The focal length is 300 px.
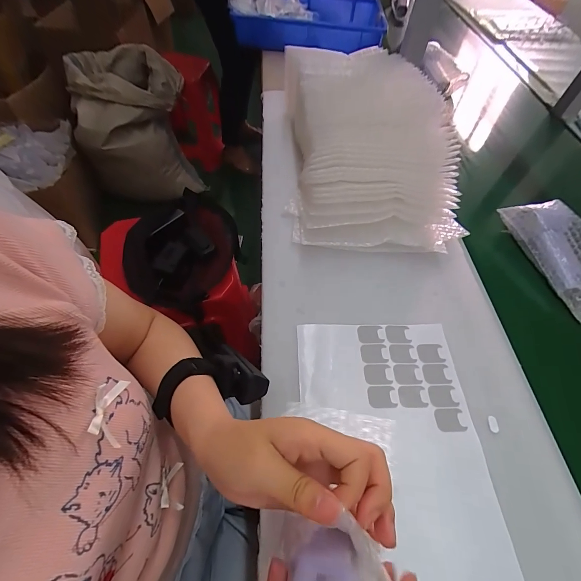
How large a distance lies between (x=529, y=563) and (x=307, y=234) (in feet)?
1.459

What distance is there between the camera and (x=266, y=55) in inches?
32.81

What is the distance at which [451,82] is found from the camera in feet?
2.463

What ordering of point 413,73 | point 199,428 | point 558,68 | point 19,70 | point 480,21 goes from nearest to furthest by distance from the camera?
1. point 199,428
2. point 413,73
3. point 558,68
4. point 480,21
5. point 19,70

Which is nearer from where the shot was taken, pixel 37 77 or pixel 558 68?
pixel 558 68

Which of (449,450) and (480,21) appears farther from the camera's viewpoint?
(480,21)

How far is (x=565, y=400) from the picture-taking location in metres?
0.439

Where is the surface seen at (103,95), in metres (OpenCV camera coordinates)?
(-0.723, -0.755, 1.176)

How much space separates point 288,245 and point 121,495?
35.0 centimetres

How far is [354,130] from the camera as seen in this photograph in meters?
0.450

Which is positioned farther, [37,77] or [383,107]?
[37,77]

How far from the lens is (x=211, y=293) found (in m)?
0.618

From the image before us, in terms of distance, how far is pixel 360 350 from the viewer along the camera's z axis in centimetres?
38.8

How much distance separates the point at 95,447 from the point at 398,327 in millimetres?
345

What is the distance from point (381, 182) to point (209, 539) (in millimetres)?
534

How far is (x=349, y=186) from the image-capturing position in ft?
1.411

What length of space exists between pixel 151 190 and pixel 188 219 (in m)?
0.810

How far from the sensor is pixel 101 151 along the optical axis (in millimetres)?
1230

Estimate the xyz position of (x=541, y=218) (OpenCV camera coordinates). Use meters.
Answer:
(0.396, -0.113, 0.479)

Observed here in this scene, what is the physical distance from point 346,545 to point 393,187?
0.413 metres

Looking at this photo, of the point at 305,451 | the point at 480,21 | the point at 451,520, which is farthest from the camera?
the point at 480,21

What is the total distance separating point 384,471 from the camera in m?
0.181

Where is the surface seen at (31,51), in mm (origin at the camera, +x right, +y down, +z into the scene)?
(-1067, -984, 1250)
